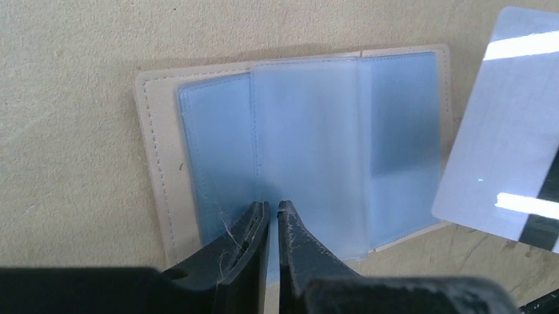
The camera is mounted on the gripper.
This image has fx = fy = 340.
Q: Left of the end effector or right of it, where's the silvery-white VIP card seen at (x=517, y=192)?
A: Right.
